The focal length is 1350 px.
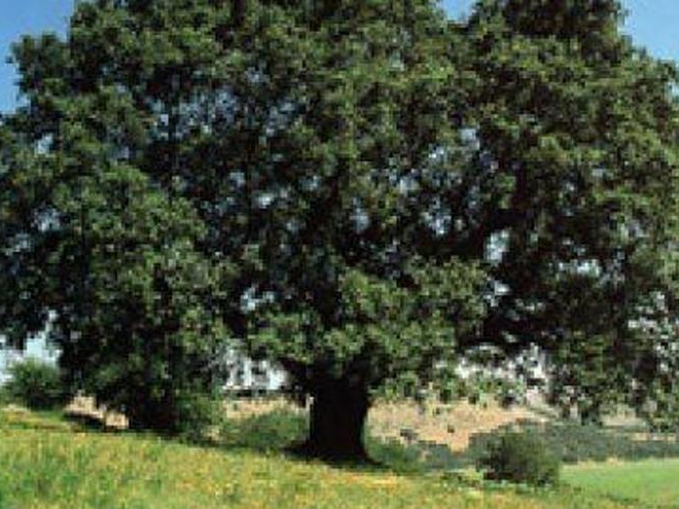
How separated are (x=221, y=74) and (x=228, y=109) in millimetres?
1305

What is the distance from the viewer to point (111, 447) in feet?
87.6

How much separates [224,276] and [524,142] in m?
9.23

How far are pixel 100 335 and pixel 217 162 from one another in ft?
19.8

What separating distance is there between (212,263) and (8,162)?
23.9 ft

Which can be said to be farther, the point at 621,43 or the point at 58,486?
the point at 621,43

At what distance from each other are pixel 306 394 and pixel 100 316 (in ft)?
33.3

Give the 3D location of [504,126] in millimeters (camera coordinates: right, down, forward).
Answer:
(4592, -3548, 37372)

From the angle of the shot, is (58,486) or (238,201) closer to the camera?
(58,486)

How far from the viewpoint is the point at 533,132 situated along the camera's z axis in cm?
3755

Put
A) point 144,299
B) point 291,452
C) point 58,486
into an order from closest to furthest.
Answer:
point 58,486 < point 144,299 < point 291,452

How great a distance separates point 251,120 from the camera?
38989mm

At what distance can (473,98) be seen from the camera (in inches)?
1555

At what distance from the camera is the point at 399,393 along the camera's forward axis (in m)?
35.7

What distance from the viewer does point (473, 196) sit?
40.8 m

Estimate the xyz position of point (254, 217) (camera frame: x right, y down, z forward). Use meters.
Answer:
(-2.44, -1.07, 38.71)

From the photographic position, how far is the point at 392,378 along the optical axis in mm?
35834

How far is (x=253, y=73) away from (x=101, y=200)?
19.6 feet

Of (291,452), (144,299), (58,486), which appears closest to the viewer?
(58,486)

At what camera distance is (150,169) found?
39356mm

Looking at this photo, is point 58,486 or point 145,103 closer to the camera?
point 58,486

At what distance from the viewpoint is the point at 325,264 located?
37.8m

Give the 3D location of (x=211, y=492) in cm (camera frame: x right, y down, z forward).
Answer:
(-191, 355, 2012)
